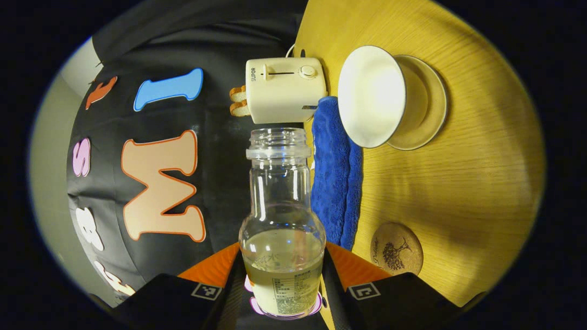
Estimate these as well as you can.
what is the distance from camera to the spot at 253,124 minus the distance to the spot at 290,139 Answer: around 39.4 centimetres
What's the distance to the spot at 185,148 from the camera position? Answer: around 43.0 centimetres
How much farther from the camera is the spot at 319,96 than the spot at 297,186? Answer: around 20.0 centimetres
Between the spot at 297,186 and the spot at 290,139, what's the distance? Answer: around 3.1 centimetres
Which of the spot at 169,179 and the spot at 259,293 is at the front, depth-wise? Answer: the spot at 259,293
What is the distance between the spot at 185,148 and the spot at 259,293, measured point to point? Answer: around 47.0 centimetres
